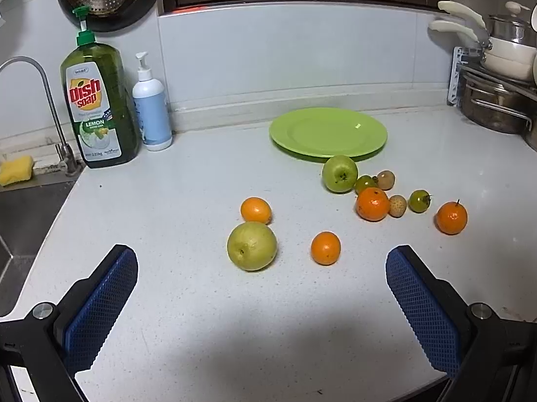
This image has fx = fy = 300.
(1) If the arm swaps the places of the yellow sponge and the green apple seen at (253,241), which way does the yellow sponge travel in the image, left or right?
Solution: right
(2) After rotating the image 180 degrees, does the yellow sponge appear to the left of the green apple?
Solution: no
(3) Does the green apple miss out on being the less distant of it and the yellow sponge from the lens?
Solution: no
